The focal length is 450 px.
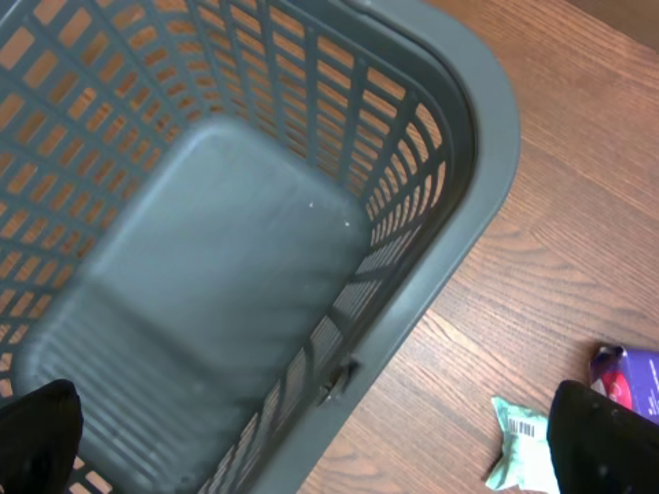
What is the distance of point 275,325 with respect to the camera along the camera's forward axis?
1.463 feet

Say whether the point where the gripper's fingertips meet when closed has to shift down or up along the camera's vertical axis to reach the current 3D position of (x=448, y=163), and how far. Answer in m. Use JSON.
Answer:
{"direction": "up", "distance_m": 0.078}

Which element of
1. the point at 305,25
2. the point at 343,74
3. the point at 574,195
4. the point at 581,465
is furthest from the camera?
the point at 574,195

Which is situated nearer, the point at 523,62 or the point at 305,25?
the point at 305,25

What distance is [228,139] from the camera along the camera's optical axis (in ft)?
1.550

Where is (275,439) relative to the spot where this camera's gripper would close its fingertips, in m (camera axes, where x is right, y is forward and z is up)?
(-0.019, 0.104, -0.053)

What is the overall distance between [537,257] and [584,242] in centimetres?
5.1

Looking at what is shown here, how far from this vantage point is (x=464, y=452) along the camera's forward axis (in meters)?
0.447

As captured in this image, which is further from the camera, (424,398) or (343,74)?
(424,398)

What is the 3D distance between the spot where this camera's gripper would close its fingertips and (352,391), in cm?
10.0

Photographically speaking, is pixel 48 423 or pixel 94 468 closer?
pixel 48 423

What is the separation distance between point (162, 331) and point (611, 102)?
21.14 inches

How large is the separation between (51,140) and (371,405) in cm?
37.8

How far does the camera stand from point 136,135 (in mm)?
400

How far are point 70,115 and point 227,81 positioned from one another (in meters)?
0.133

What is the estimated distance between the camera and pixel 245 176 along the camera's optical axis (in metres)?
0.468

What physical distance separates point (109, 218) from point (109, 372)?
6.16 inches

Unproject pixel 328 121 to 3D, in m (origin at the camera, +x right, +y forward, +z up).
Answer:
(-0.001, 0.343, 0.096)

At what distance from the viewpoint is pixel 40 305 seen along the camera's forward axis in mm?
425

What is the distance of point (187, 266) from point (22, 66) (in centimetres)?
23.6

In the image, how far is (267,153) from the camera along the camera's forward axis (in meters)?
0.470

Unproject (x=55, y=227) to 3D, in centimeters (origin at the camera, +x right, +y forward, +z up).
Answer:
(-24.5, 38.4, 1.8)

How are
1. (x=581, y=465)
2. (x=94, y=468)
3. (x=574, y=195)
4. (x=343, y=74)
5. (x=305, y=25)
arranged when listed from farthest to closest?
1. (x=574, y=195)
2. (x=94, y=468)
3. (x=343, y=74)
4. (x=305, y=25)
5. (x=581, y=465)

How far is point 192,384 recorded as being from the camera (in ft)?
1.438

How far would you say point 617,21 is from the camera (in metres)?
0.508

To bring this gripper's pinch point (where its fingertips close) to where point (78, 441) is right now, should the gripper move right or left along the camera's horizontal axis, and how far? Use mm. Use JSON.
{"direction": "left", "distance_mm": 44}

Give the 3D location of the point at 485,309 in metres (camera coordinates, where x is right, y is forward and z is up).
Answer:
(0.159, 0.466, -0.064)
